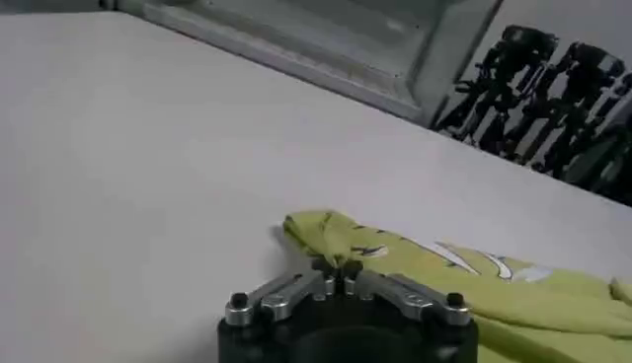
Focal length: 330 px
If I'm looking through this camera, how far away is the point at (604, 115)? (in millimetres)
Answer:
Approximately 1309 millimetres.
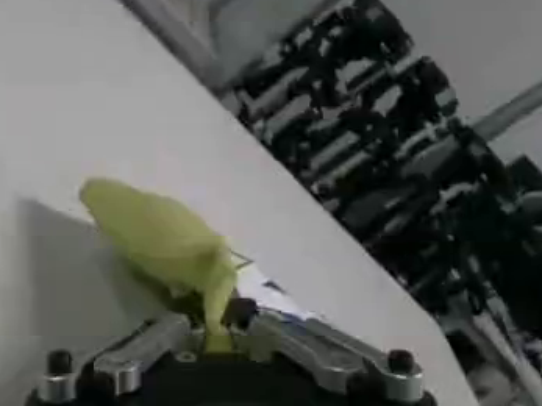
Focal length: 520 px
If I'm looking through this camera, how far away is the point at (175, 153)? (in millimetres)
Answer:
Approximately 428 millimetres.
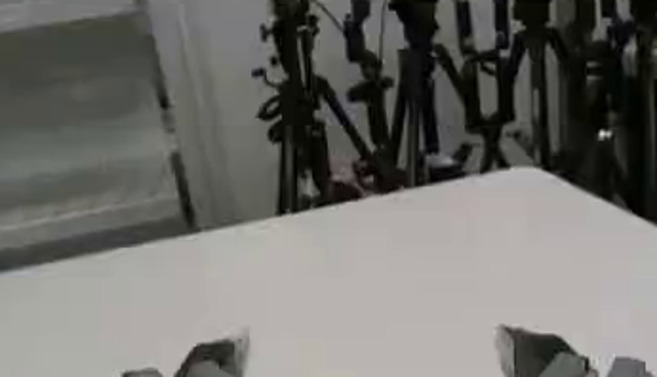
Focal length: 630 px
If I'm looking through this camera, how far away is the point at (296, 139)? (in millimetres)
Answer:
Approximately 1275 millimetres.
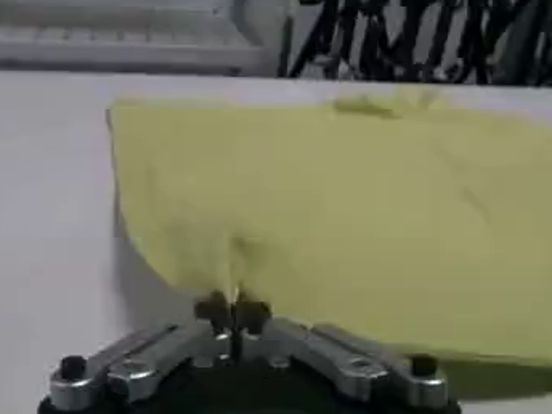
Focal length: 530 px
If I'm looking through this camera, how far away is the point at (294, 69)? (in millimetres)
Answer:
Approximately 1505 millimetres.
